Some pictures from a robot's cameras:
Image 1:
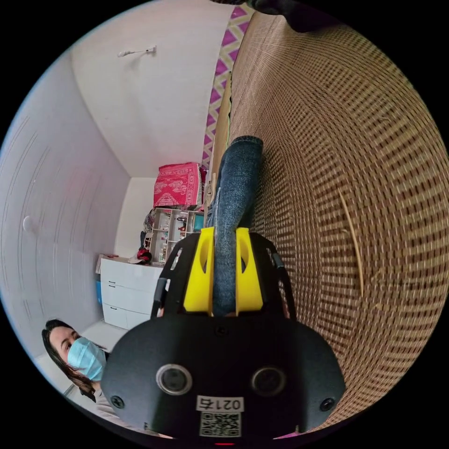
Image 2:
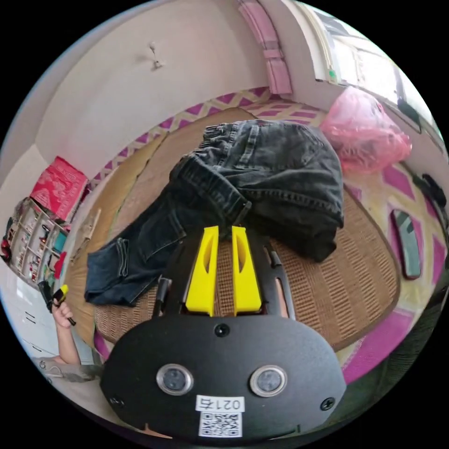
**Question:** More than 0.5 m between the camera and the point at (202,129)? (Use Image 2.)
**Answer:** Yes.

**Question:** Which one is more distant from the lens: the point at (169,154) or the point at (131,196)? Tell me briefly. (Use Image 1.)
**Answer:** Farther: the point at (131,196)

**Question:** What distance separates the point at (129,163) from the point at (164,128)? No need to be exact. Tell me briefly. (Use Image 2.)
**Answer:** Roughly 0.6 m.

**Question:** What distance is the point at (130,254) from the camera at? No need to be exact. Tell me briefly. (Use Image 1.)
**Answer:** About 2.4 m from the camera.

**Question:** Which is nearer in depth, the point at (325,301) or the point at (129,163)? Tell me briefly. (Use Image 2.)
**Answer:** The point at (325,301) is nearer the lens.

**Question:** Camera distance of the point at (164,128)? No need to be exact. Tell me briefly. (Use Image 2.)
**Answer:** Roughly 1.2 m from the viewpoint.

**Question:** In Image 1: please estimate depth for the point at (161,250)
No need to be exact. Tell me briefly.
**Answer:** About 2.5 m from the camera.

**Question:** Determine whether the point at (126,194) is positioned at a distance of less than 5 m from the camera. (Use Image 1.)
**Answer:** Yes.

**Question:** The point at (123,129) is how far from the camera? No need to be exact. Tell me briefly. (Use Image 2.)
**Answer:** Around 1.1 m.

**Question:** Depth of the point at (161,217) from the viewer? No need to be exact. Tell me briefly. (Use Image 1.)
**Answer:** The camera is 2.5 m from the point at (161,217).

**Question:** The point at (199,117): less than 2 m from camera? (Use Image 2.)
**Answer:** Yes.

